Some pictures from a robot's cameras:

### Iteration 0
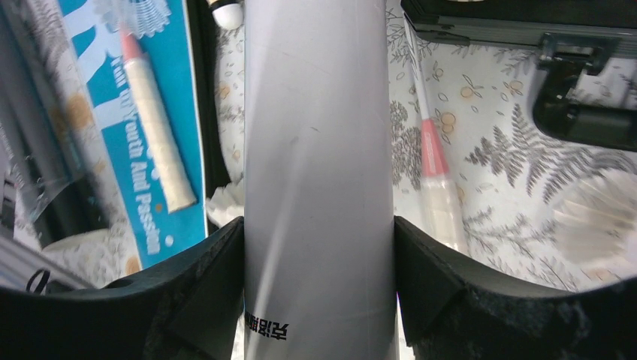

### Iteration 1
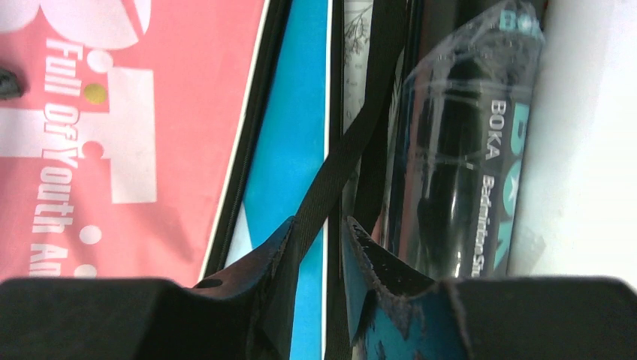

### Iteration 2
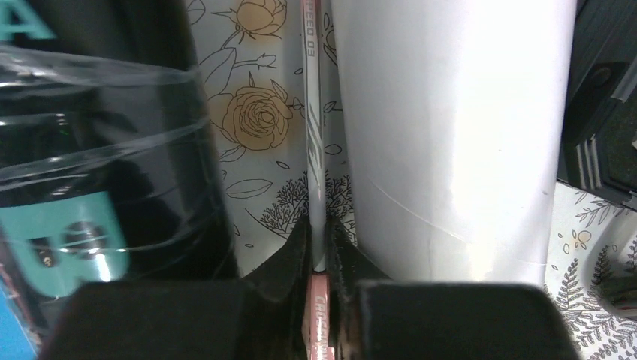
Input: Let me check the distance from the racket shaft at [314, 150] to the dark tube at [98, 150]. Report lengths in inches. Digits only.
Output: 2.8
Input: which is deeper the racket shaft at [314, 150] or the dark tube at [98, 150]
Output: racket shaft
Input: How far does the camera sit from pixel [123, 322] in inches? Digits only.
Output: 1.2
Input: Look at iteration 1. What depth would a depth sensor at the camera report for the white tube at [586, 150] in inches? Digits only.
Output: 5.6
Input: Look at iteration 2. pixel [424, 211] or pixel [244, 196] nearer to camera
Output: pixel [424, 211]
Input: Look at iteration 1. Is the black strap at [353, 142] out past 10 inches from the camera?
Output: No.
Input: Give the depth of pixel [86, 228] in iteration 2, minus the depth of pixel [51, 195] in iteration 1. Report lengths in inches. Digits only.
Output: -4.9
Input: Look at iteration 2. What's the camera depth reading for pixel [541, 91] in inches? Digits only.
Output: 3.2
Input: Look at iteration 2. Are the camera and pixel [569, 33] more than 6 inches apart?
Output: No.
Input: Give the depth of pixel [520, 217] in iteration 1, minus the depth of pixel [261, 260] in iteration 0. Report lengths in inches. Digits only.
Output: 2.1
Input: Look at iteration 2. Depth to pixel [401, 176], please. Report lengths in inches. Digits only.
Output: 3.5
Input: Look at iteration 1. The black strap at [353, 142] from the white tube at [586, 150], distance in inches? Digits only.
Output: 4.5
